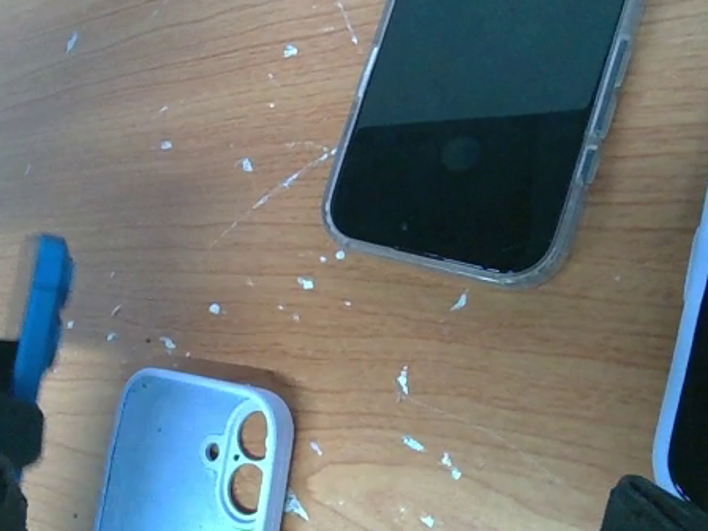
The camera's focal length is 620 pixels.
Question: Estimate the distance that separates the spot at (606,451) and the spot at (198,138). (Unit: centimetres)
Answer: 18.6

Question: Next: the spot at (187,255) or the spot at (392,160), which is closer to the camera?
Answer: spot at (392,160)

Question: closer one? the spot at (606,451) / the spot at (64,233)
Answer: spot at (606,451)

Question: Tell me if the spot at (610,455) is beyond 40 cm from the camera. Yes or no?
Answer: no

